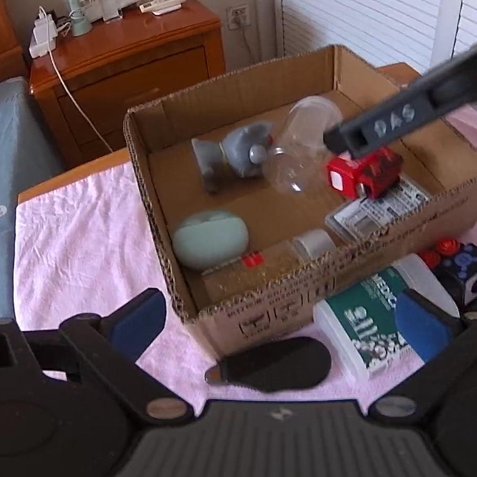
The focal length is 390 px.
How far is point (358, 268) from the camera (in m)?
0.255
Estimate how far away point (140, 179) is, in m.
0.296
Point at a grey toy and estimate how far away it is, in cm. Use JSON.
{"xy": [239, 153], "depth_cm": 33.4}
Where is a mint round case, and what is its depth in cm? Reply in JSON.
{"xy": [210, 240], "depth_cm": 29.1}
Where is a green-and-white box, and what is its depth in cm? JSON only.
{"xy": [364, 321], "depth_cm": 23.8}
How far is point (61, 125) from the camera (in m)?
0.815
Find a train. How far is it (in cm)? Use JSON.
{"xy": [364, 174], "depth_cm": 30.3}
